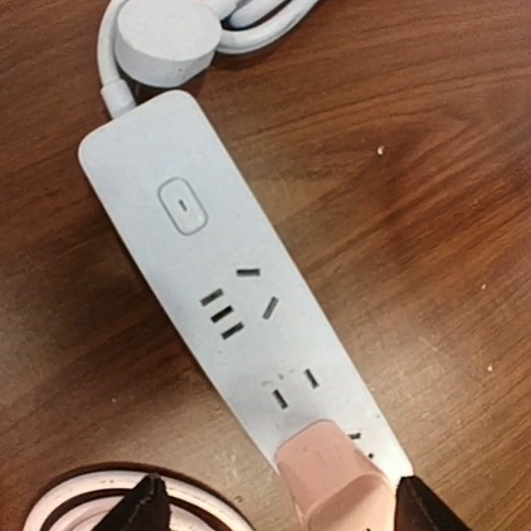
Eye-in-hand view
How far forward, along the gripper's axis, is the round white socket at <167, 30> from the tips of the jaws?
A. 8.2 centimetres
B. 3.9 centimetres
A
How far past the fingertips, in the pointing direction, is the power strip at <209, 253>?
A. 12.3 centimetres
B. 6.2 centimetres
B
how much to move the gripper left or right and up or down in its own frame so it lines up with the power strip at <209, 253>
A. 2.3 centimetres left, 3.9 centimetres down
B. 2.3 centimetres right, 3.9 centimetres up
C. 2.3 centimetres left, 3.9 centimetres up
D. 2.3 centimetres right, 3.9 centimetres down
C
